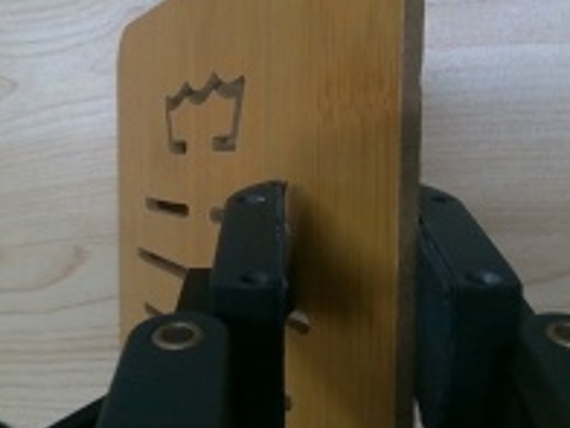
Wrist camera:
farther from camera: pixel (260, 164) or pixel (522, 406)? pixel (260, 164)
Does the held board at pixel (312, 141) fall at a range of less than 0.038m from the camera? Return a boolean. false
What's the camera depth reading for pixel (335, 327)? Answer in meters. 0.089m
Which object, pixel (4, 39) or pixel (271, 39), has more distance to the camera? pixel (4, 39)
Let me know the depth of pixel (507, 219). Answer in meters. 0.181m
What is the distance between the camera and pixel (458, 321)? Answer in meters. 0.072m
